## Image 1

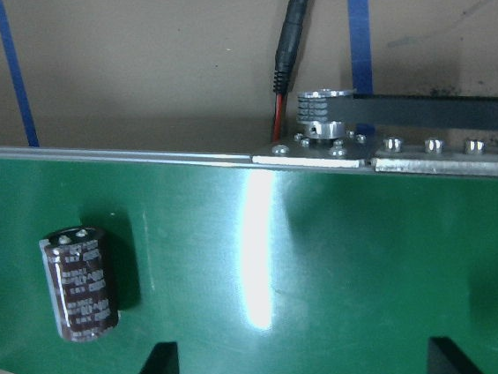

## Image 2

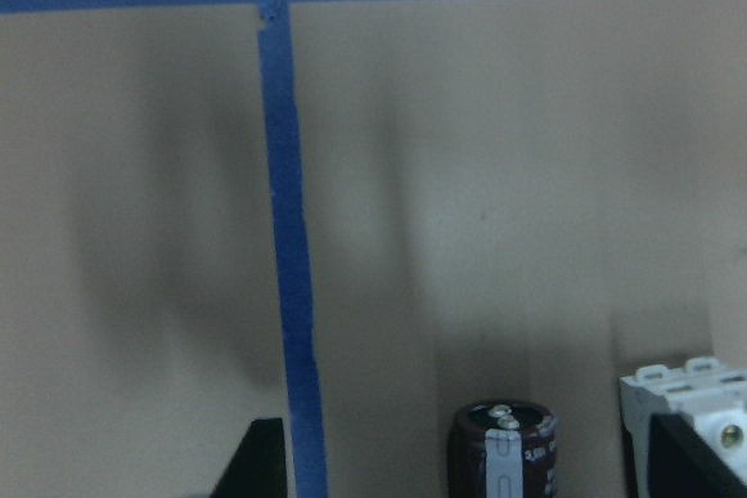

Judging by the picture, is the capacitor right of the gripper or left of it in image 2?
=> Right.
